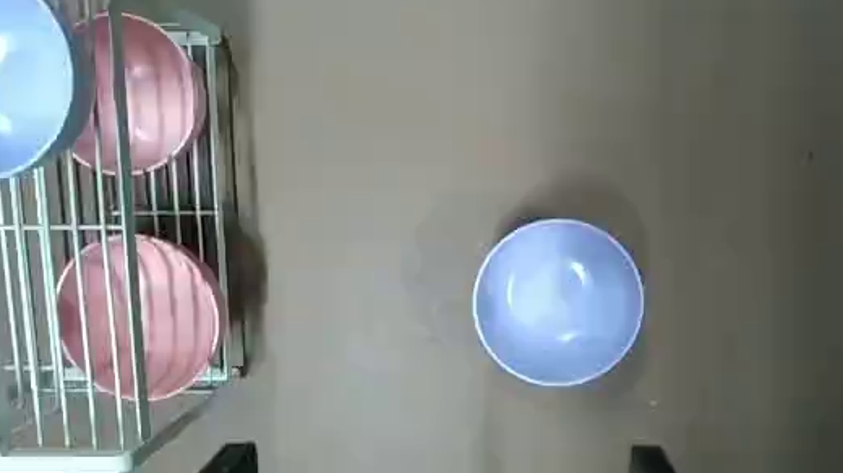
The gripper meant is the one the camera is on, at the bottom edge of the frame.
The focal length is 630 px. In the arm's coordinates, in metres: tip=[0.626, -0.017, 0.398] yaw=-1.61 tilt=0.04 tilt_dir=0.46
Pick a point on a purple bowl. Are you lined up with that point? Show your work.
Purple bowl: at (556, 303)
Spot straight below the gripper: (486, 274)
Error right in the picture ≈ 0.059 m
Error up in the picture ≈ -0.029 m
Picture right, in the arm's axes = (cos(yaw), sin(yaw)) = (cos(-1.61), sin(-1.61)) = (-0.039, -0.999)
Picture up, in the arm's axes = (-sin(yaw), cos(yaw)) = (0.999, -0.039)
Move = error right × picture right + error up × picture up = 0.059 × (-0.039, -0.999) + (-0.029) × (0.999, -0.039) = (-0.031, -0.058) m
Goal = tip + move = (0.626, -0.017) + (-0.031, -0.058) = (0.595, -0.075) m
Length of the move = √((-0.031)² + (-0.058)²) = 0.066 m
Lined up (within 0.02 m)? 0.066 ≥ 0.02, so no
